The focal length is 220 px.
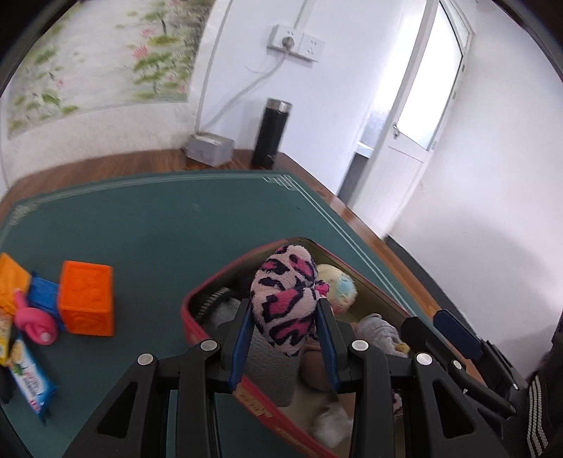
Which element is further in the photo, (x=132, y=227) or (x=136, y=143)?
(x=136, y=143)

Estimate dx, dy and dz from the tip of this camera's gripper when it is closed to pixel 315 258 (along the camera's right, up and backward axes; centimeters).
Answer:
(3.8, 2.2, -13.7)

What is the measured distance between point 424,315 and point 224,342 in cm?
36.1

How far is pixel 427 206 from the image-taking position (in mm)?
1327

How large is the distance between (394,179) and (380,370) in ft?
4.08

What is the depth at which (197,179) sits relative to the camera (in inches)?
16.49

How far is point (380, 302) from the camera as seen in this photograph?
0.23m

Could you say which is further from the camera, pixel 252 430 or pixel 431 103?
pixel 431 103

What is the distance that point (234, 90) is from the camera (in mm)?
498

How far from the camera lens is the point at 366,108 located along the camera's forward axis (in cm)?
72.6

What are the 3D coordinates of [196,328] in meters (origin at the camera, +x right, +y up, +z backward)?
(-0.066, -0.060, -0.144)

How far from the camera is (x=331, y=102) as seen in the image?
0.65m

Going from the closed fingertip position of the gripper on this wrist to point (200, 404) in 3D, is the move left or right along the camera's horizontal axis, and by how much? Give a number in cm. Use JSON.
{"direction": "left", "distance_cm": 2.4}

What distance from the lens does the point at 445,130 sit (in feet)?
3.40

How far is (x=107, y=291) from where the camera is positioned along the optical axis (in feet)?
0.47

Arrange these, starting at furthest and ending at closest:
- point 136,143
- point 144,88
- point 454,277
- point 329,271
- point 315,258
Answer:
point 454,277, point 136,143, point 144,88, point 315,258, point 329,271

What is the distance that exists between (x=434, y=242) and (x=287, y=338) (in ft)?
5.42

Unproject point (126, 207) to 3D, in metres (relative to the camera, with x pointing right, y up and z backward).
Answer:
(-0.272, 0.070, -0.295)

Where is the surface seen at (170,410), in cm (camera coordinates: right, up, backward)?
(-10.0, -14.1, -12.9)

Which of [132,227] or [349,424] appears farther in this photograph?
[132,227]

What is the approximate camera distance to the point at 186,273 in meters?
0.25

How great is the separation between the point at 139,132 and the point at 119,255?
44.0 cm

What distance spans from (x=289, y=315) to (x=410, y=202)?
1.70 m

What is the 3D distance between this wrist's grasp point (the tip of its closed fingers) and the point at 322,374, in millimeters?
94

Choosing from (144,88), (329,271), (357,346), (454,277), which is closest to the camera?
(357,346)

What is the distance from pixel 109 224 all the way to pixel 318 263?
12.65 inches

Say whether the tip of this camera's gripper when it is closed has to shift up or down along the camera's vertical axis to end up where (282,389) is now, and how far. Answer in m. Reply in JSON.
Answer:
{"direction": "down", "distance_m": 0.074}
